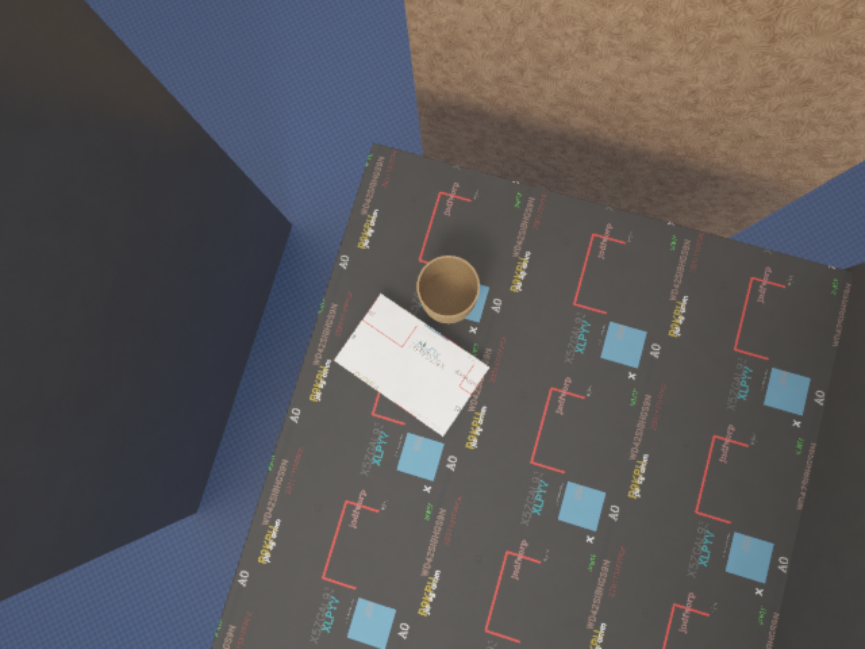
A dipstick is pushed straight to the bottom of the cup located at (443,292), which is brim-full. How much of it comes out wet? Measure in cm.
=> 7.5
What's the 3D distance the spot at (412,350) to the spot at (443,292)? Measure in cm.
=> 9.8
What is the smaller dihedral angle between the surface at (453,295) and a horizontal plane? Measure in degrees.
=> 0
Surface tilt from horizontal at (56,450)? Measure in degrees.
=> 90
